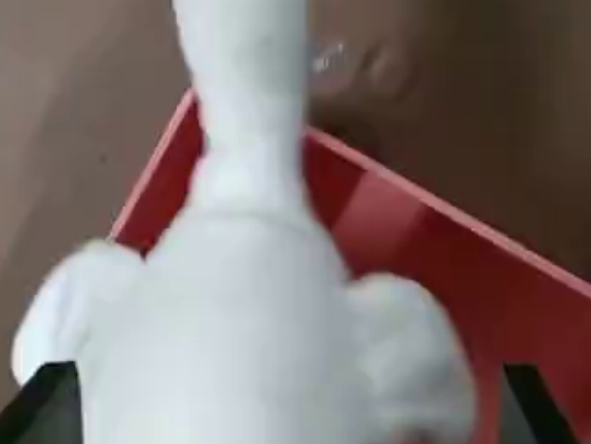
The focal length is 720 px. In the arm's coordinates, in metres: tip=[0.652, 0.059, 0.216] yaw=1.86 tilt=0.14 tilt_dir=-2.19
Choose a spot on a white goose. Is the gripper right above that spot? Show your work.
White goose: pixel (231, 321)
Spot straight below the gripper: (320, 308)
Error right in the image ~ -0.024 m
Error up in the image ~ -0.001 m
Image right, in the arm's axes = (cos(yaw), sin(yaw)) = (cos(1.86), sin(1.86)) = (-0.285, 0.958)
Image up, in the arm's axes = (-sin(yaw), cos(yaw)) = (-0.958, -0.285)
Move = error right * image right + error up * image up = -0.024 * (-0.285, 0.958) + (-0.001) * (-0.958, -0.285) = (0.008, -0.023) m
Goal = tip + move = (0.652, 0.059) + (0.008, -0.023) = (0.660, 0.036) m
Length of the move = sqrt(0.008**2 + (-0.023)**2) = 0.024 m
Lined up (within 0.02 m)? 0.024 >= 0.02, so no
